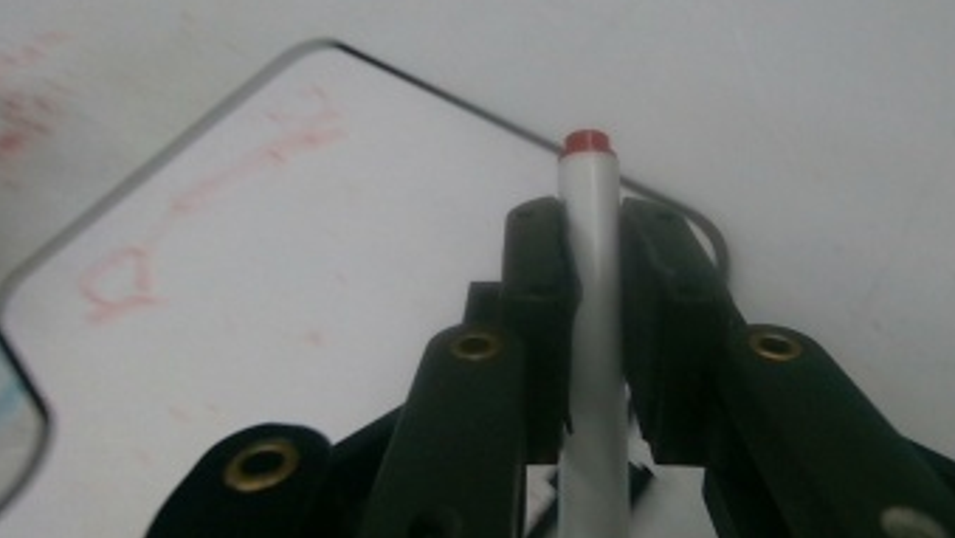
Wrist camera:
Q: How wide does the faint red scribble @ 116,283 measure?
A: For the faint red scribble @ 116,283, the width is 24mm.
